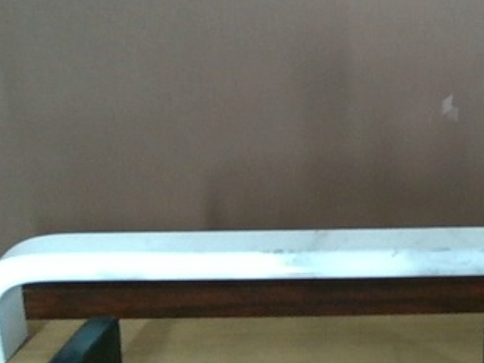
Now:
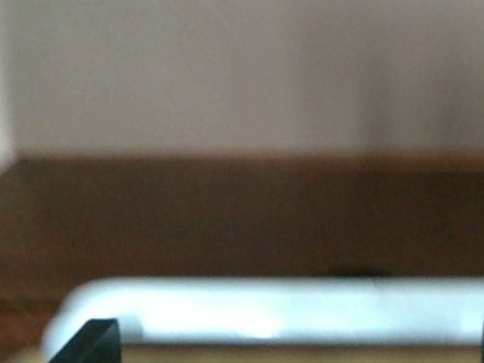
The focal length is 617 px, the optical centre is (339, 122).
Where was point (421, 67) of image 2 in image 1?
[384, 190]
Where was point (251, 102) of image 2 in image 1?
[225, 225]
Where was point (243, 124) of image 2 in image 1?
hidden
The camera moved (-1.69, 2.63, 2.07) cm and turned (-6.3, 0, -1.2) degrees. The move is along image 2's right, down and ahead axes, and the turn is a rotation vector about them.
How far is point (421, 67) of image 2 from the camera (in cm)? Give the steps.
Match in image 1: (384, 190)
Lens distortion: small
With the camera's turn undone = (384, 190) rotated by (6.3, 0, 1.2) degrees = (383, 123)
Parallax in y = 123 - 67 = 56 px
Pixels from centre = 123 - 122 = 1 px
Depth = (focal length * move down - pixels from centre * move ahead) / parallax = (617 * 2.63 - 1 * 2.07) / 56 = (1622.71 - 2.07) / 56 = 1620.64 / 56 = 28.9 cm
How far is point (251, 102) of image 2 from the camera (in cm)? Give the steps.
Match in image 1: (225, 225)
Lens distortion: small
With the camera's turn undone = (225, 225) rotated by (6.3, 0, 1.2) degrees = (225, 154)
Parallax in y = 154 - 102 = 52 px
Pixels from centre = 154 - 122 = 32 px
Depth = (focal length * move down - pixels from centre * move ahead) / parallax = (617 * 2.63 - 32 * 2.07) / 52 = (1622.71 - 66.24) / 52 = 1556.47 / 52 = 29.9 cm
